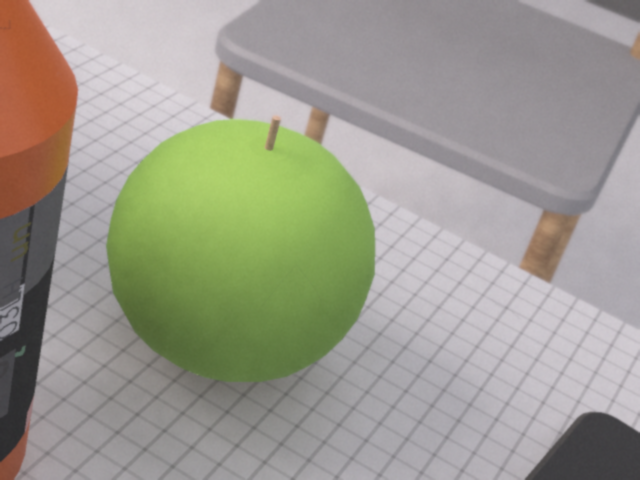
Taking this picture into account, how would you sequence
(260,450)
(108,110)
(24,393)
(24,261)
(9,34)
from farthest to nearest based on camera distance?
(108,110) > (260,450) > (24,393) > (24,261) > (9,34)

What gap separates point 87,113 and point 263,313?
0.572 ft

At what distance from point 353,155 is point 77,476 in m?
1.759

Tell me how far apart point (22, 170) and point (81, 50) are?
0.882ft

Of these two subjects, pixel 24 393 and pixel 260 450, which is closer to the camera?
pixel 24 393

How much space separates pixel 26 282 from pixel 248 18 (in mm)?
1106

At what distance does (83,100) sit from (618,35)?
244.1cm

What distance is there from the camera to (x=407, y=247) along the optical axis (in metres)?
0.453

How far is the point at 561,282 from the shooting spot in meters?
1.919

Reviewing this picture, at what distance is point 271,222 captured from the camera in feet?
1.077

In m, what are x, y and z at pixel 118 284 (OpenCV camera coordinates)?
(-0.057, 0.013, 0.347)

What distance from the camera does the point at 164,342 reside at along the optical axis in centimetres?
34.3

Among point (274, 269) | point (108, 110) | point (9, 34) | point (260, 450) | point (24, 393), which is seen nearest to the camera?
point (9, 34)

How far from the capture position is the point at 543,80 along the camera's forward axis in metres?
1.407

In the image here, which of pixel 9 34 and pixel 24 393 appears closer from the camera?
pixel 9 34

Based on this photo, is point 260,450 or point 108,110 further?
point 108,110

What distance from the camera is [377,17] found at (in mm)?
1434

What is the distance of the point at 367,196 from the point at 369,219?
0.117m

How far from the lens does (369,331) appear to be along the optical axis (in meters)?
0.408

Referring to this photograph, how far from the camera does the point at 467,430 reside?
1.251 feet

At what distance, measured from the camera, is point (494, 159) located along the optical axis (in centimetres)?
123.4

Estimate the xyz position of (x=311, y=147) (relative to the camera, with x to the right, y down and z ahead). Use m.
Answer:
(-0.002, -0.027, 0.354)

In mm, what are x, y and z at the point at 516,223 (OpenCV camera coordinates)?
(324, -27, 2025)
